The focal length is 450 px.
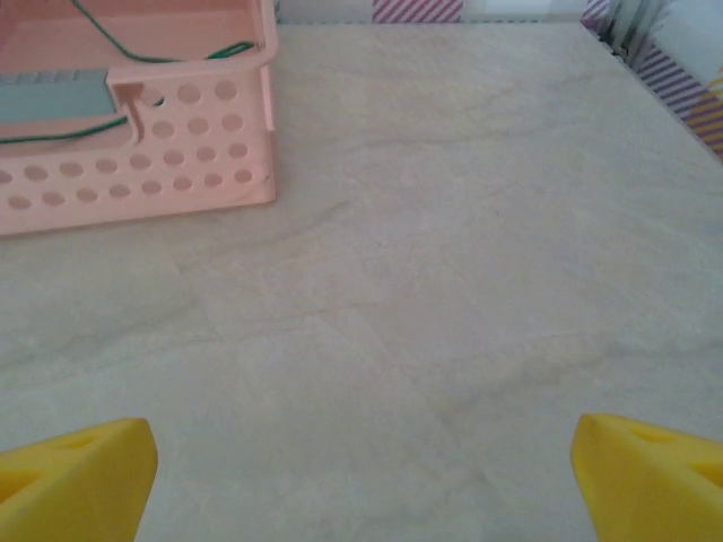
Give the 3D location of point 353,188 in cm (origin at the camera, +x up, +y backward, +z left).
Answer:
(4.8, -25.2, 0.2)

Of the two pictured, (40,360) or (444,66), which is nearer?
(40,360)

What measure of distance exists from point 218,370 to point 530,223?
17.4cm

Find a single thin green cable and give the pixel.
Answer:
(145,58)

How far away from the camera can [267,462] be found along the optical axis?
15.6cm

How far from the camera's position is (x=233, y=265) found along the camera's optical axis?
21.3cm

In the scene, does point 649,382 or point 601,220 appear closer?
point 649,382

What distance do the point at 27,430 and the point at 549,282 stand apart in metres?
0.225

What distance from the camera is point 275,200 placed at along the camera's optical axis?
243 millimetres

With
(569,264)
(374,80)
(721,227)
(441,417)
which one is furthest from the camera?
(374,80)

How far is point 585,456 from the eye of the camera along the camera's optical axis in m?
0.089

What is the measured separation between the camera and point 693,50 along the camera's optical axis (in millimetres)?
387

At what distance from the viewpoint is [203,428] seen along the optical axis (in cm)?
16.3

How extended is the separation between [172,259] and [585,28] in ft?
1.388

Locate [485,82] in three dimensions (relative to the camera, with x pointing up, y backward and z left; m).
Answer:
(0.145, -0.337, -0.098)

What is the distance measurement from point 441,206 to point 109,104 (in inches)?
6.42

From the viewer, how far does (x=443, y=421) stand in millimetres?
167

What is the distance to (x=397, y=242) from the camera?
226mm
